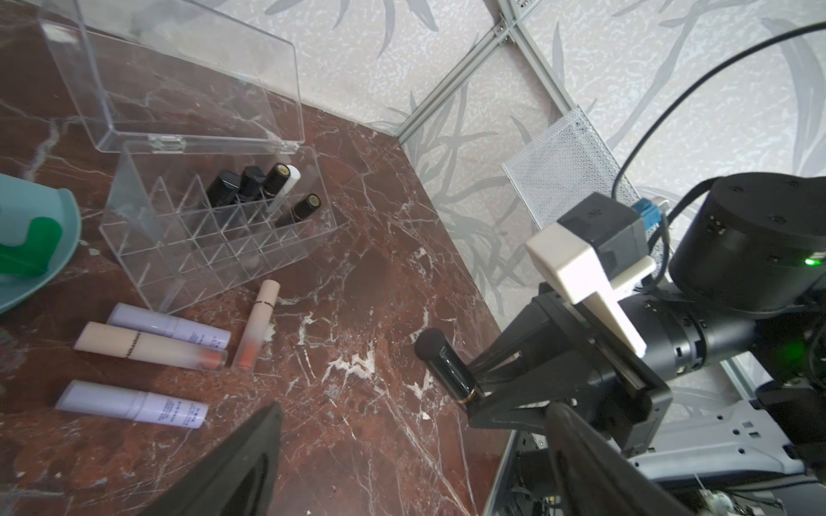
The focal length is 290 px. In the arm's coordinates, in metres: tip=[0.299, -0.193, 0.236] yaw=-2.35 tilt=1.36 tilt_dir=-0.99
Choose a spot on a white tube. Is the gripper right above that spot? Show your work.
White tube: pixel (90, 398)
Spot straight below the gripper: (188, 506)
Gap right in the image ≈ -0.084 m
Gap up in the image ≈ 0.042 m
Image right, in the arm's axes = (cos(yaw), sin(yaw)) = (cos(-2.35), sin(-2.35)) = (-0.703, -0.711)
Image up, in the arm's axes = (-sin(yaw), cos(yaw)) = (0.711, -0.703)
Move = gap right × image right + gap up × image up = -0.084 × (-0.703, -0.711) + 0.042 × (0.711, -0.703) = (0.089, 0.030) m
New position = tip + move = (0.299, -0.193) + (0.089, 0.030) = (0.388, -0.163) m
Length of the move = √(0.089² + 0.030²) = 0.094 m
Lined up (within 0.02 m)? 0.094 ≥ 0.02, so no
